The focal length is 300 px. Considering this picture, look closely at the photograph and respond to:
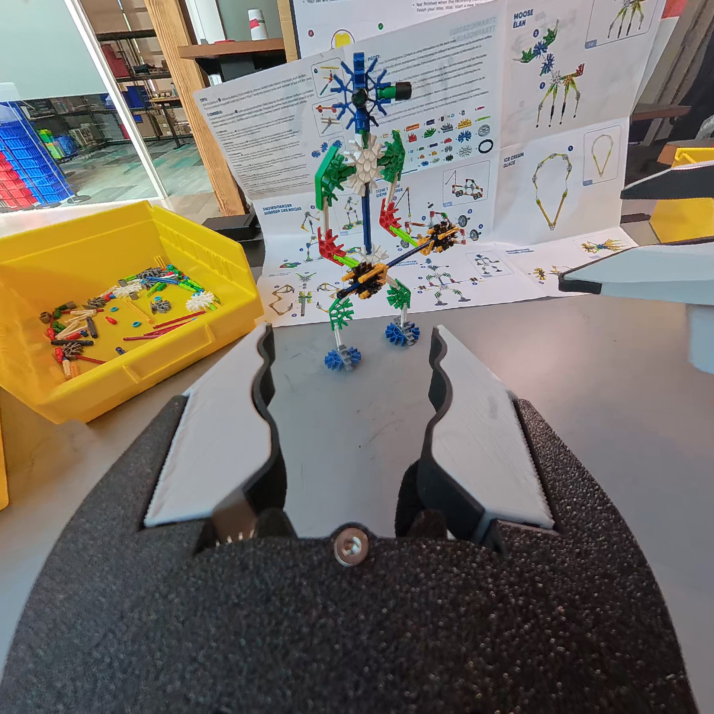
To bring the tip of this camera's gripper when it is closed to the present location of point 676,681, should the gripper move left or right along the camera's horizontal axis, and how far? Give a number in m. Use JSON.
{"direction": "right", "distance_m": 0.045}

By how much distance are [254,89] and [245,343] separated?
1.318 feet

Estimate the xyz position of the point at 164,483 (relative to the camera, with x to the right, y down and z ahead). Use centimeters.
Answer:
(-4.2, 2.8, 6.6)

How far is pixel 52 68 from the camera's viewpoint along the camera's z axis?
8.823 feet

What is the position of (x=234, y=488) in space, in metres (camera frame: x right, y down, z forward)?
(-0.027, 0.029, 0.065)

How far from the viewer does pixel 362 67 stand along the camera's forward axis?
0.570ft

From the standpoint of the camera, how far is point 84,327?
0.383 m

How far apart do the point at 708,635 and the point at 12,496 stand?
0.458 metres

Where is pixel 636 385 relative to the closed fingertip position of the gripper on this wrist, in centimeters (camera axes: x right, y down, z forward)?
(25.1, 4.0, 11.6)

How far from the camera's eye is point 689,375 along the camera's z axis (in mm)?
273

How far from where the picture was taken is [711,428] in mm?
234

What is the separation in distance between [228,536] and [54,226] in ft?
1.770

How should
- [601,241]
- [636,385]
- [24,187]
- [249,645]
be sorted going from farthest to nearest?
[24,187], [601,241], [636,385], [249,645]

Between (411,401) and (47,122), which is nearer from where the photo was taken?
(411,401)

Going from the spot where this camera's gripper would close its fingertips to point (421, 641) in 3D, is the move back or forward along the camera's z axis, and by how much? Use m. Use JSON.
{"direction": "back", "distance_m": 0.111}

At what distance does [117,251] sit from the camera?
1.467ft

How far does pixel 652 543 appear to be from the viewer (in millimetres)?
183

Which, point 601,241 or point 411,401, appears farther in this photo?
point 601,241

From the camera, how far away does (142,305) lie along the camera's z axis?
0.420 meters

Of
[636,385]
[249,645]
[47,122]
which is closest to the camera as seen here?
[249,645]

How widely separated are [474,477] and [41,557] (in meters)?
0.294

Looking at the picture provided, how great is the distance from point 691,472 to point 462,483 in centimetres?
26.3

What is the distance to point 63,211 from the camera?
11.125 ft

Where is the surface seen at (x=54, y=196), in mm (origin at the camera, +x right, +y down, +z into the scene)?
(-3622, -1914, 3582)

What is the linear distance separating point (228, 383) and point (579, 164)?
1.878 ft

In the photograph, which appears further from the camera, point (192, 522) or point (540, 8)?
point (540, 8)

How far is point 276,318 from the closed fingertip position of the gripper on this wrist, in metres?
0.254
